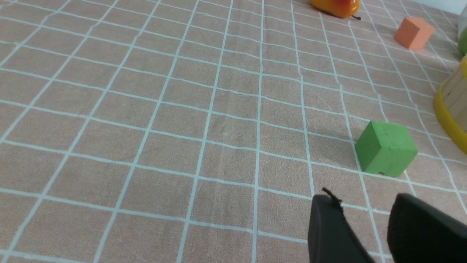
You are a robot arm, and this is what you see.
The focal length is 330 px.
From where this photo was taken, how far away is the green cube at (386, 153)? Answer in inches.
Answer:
I'd say 10.2in.
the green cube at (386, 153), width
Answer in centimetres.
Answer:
Approximately 5.1cm.
